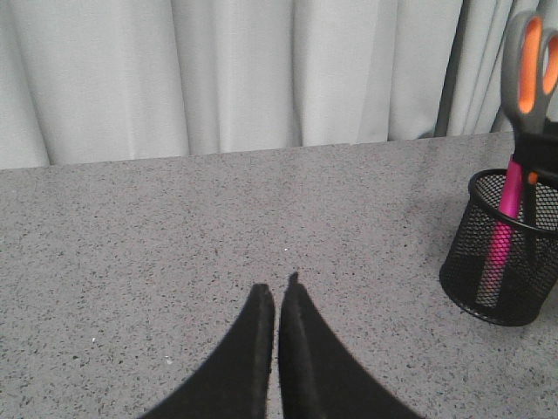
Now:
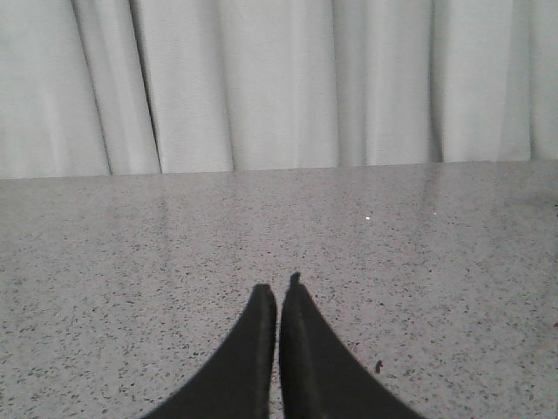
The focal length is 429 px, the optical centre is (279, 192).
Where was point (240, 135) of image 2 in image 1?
[51, 117]
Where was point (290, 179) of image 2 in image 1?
[122, 186]
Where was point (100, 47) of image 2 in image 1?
out of view
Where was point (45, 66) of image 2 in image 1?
out of view
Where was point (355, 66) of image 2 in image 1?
[200, 36]
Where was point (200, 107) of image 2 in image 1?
out of view
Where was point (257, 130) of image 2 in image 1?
[75, 112]
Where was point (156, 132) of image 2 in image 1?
out of view
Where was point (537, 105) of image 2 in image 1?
[398, 82]
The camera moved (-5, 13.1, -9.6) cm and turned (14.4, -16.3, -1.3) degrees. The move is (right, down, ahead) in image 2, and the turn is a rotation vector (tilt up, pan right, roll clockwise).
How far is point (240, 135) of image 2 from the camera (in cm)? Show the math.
Match in image 1: (51, 117)
Lens distortion: small
With the camera's turn undone = (51, 117) rotated by (-14.4, 16.3, 1.3) degrees = (193, 225)
Shift in y = 225 - 135 = 90 px
Pixels from centre = 225 - 192 = 33 px
Depth = (focal length · move down - pixels from centre · move ahead) / shift = (429 · 13.1 - 33 · (-9.6)) / 90 = (5619.9 - (-316.8)) / 90 = 5936.7 / 90 = 66.0 cm
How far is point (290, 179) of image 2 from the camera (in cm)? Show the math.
Match in image 1: (122, 186)
Lens distortion: small
With the camera's turn undone = (122, 186) rotated by (-14.4, 16.3, 1.3) degrees = (248, 291)
Shift in y = 291 - 179 = 112 px
Pixels from centre = 291 - 192 = 99 px
Depth = (focal length · move down - pixels from centre · move ahead) / shift = (429 · 13.1 - 99 · (-9.6)) / 112 = (5619.9 - (-950.4)) / 112 = 6570.3 / 112 = 58.7 cm
